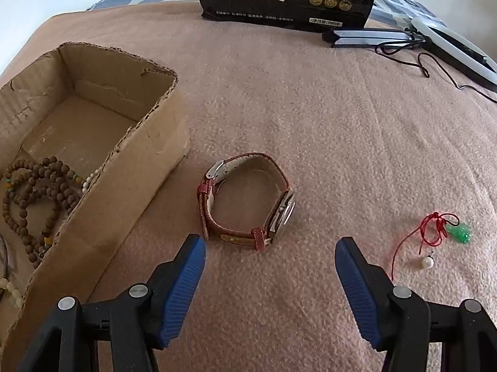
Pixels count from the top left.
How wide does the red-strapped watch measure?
5.6 centimetres
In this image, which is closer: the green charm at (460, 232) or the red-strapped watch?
The red-strapped watch
